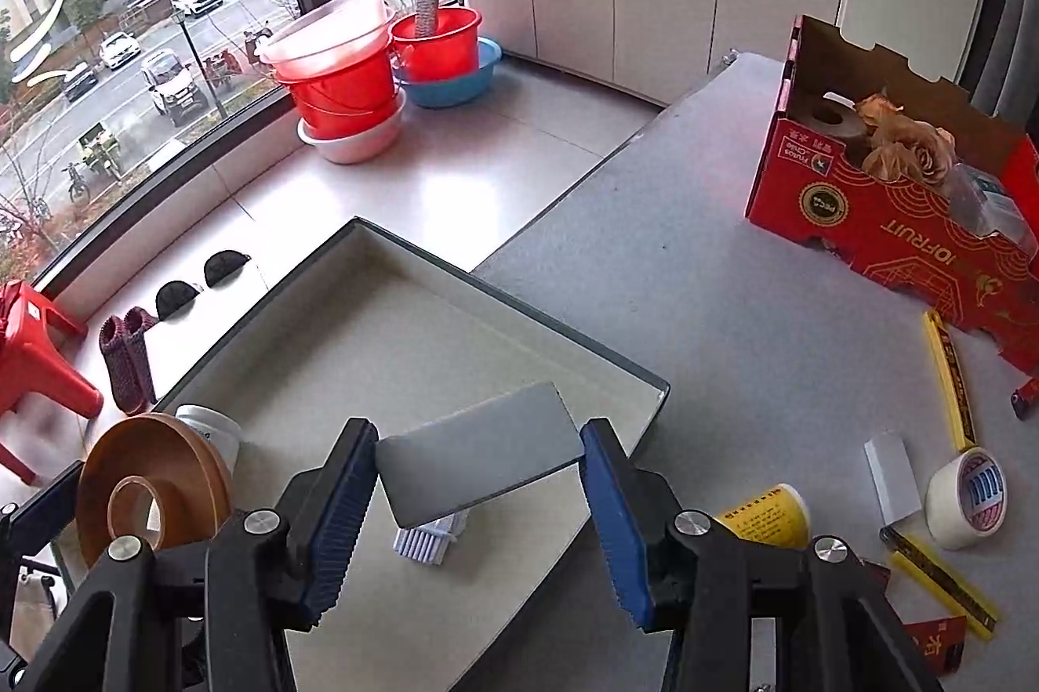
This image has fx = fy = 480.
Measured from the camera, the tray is 28.4 cm away.
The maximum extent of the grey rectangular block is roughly 5.0 cm.
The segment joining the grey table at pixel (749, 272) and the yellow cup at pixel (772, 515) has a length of 16.3 cm.
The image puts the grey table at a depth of 27.0 cm.
